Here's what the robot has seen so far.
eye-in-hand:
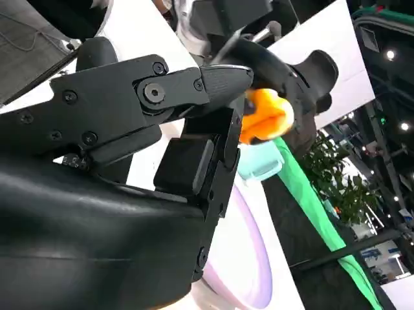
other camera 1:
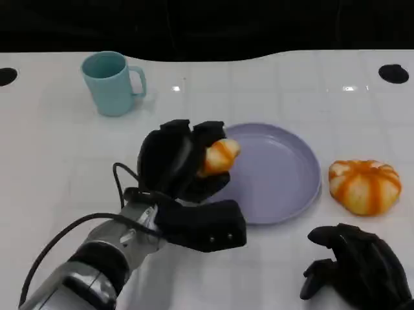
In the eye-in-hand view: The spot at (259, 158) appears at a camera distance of 526 mm.
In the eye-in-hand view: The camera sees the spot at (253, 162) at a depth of 527 mm.
